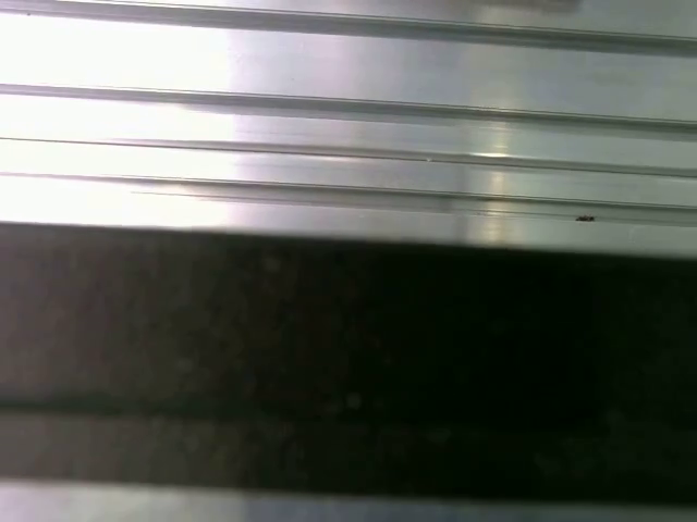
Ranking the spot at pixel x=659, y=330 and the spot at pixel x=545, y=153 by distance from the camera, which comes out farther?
spot at pixel x=545, y=153
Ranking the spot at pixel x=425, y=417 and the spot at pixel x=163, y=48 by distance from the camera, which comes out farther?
spot at pixel x=163, y=48
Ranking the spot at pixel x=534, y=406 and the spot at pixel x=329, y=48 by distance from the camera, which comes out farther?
spot at pixel x=329, y=48
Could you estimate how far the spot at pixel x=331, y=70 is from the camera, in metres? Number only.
0.197
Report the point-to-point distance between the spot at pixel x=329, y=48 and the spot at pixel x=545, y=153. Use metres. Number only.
0.111
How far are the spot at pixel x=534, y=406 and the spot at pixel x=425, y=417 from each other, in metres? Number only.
0.034
